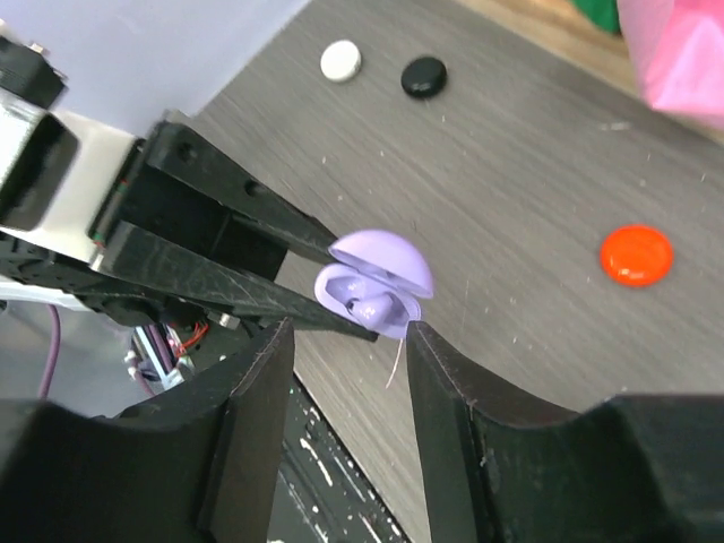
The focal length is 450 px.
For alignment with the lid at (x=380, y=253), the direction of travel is right.
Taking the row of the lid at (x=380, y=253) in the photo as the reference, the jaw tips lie below it.
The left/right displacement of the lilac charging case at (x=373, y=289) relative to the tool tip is 1.0cm right.
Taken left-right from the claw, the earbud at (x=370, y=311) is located 0.8cm right.
